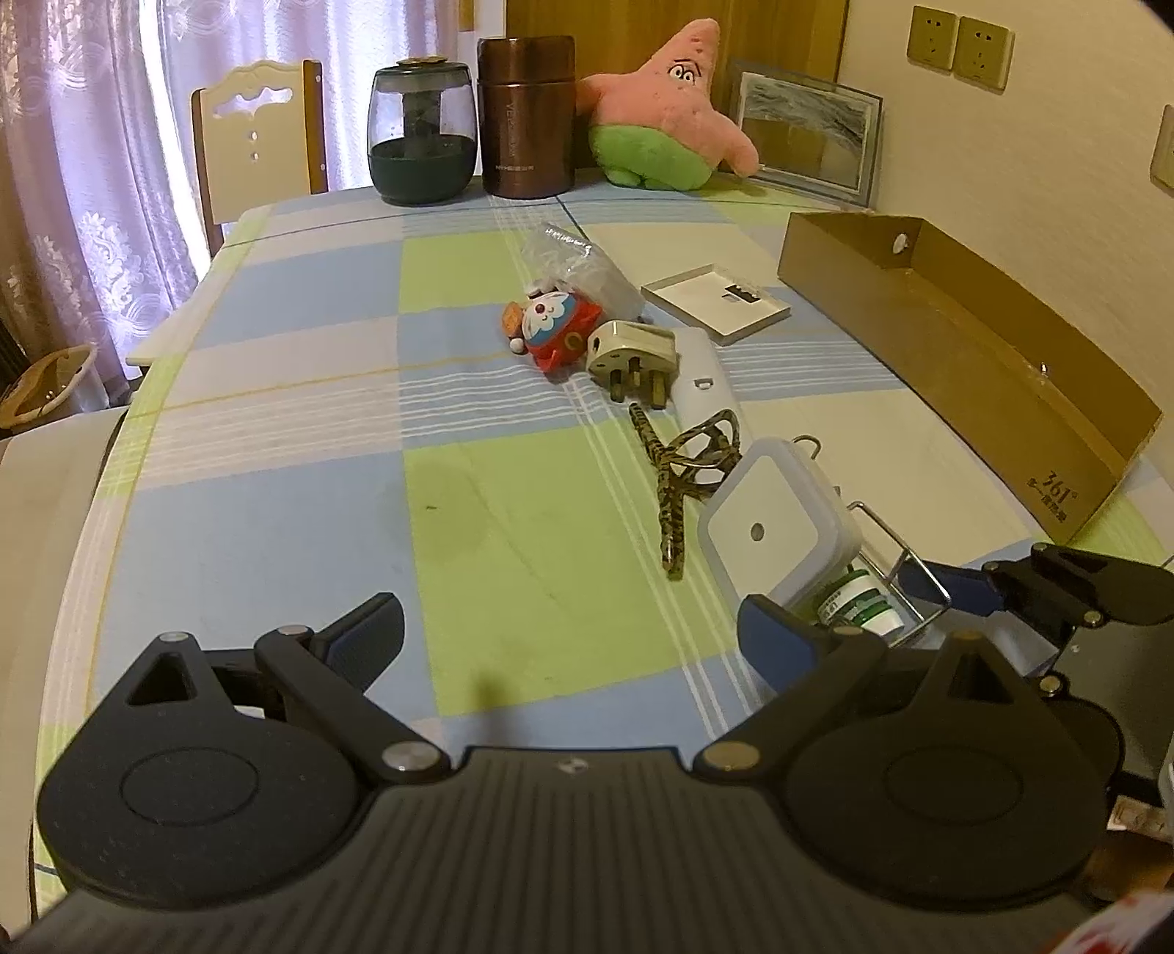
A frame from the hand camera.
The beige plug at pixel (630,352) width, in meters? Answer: My estimate is 0.05 m.
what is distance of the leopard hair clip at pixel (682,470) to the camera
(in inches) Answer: 11 in or so.
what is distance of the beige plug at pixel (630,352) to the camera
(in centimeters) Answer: 30 cm, roughly.
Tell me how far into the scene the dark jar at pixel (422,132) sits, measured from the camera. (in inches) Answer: Maybe 19 in.
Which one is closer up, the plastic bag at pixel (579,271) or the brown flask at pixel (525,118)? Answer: The plastic bag, by the look of it.
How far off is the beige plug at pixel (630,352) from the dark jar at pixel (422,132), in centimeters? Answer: 41 cm or so.
